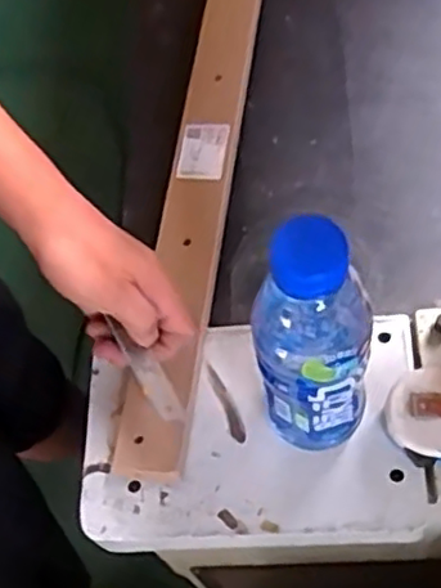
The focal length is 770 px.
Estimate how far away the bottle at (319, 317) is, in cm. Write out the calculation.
Edges: (311, 214), (311, 450)
Physical size ≈ 14.5 cm
Apparent size = 450 − 214 = 236 px
Distance = focal length × physical size ÷ apparent size = 770 × 14.5 ÷ 236 = 47.3 cm
